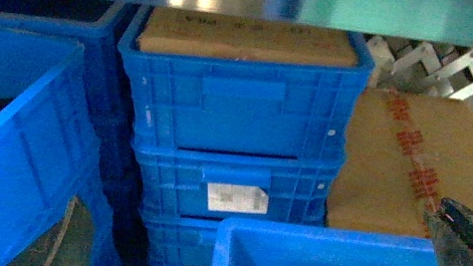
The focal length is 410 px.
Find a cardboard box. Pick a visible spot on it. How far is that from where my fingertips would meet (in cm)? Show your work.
Where the fingertips would meet: at (262, 220), depth ≈ 10.0 cm
Cardboard box: at (177, 32), depth ≈ 54.4 cm
Forward = object depth - fingertip depth = 54.4 - 10.0 = 44.4 cm
Right of the fingertips ≈ -7.5 cm
Down from the fingertips ≈ -15.0 cm
Distance = √(forward² + right² + down²) = √(44.4² + (-7.5)² + (-15.0)²) = 47.5 cm
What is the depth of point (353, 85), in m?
0.518
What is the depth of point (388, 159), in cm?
80.8
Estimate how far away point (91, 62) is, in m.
0.558
